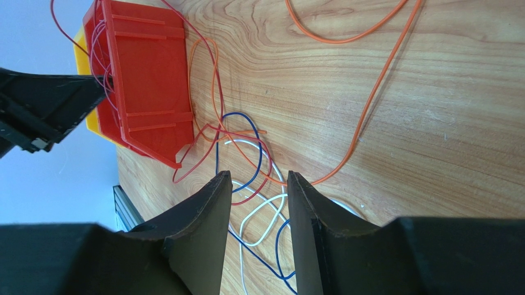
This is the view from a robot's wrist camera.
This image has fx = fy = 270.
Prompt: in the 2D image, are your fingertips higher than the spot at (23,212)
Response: Yes.

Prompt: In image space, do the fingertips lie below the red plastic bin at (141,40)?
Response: Yes.

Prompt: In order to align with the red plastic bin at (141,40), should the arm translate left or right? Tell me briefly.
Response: Compared with the jaws, the red plastic bin at (141,40) is off to the left.

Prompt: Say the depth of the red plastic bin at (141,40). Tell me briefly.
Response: The red plastic bin at (141,40) appears at a camera distance of 25.9 centimetres.

